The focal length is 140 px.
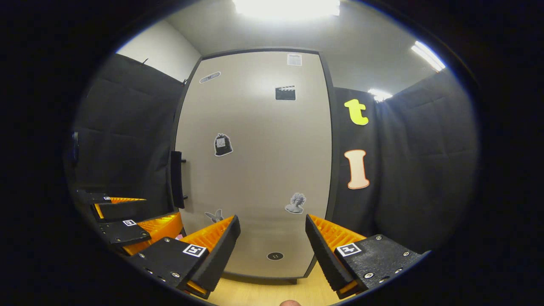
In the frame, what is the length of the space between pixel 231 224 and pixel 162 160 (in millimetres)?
827

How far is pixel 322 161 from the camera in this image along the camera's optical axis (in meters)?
0.249

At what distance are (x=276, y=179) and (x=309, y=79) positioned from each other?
0.863 feet

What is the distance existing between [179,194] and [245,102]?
10.79 inches

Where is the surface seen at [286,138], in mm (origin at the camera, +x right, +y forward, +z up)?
(27, 258, 38)

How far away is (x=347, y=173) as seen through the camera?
0.840 metres

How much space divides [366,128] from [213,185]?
1.045 metres

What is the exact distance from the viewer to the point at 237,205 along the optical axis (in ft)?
0.857

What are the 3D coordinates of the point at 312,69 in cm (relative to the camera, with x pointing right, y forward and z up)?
(9.7, 26.0, 24.0)

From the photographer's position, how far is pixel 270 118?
0.864ft

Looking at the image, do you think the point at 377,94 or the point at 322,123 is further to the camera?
the point at 377,94

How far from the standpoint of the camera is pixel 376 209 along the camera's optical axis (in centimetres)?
60.4

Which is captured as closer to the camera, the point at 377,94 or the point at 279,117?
the point at 279,117

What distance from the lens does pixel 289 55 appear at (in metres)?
0.268

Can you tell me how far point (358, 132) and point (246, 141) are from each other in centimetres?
95.1

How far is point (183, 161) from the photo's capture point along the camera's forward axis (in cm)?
27.0

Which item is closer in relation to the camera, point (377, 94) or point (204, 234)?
point (204, 234)

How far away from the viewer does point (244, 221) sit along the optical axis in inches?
10.16

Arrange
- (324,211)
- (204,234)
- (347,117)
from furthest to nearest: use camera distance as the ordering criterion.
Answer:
(347,117)
(324,211)
(204,234)

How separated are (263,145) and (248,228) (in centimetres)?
20.4

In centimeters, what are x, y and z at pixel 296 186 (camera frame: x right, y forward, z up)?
(4.6, 25.2, -6.6)

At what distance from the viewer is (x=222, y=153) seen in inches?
10.61

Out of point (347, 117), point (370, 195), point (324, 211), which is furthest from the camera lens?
point (347, 117)
